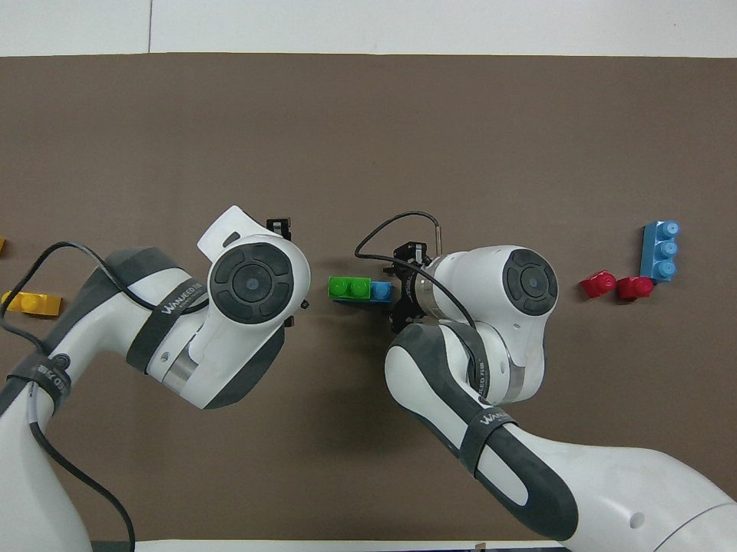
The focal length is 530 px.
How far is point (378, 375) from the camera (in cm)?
84.1
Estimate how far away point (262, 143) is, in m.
0.89
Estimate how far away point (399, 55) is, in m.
0.90
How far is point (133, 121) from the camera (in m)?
0.88
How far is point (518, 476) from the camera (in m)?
0.42
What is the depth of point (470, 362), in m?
0.53
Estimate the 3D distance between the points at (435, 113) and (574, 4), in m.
0.32
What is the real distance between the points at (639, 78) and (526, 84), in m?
0.19
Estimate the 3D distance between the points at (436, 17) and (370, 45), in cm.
12.6
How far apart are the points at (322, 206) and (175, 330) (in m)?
0.46
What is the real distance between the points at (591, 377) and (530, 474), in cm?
48.3
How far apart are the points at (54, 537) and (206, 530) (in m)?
0.52
